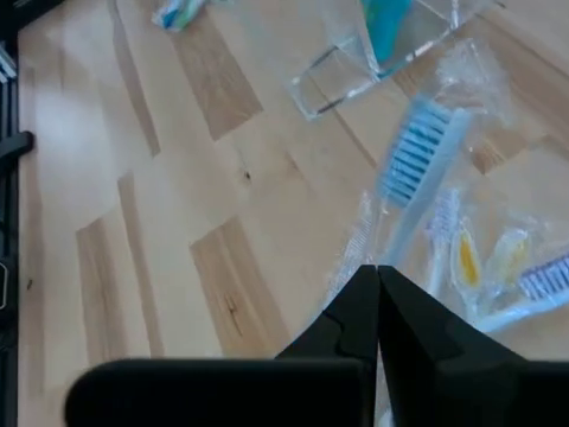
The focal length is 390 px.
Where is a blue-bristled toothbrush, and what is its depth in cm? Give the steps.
Pixel: (568, 278)
Edges: (529, 270), (546, 311)
Size in pixels = √((546 - 529)² + (311 - 270)²) = 44 px
Physical size ≈ 2.0 cm
Distance from the camera = focal length × physical size / size in pixels = 390 × 2.0 / 44 = 17.7 cm
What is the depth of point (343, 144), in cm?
25.6
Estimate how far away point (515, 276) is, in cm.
18.5
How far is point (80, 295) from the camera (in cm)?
26.7
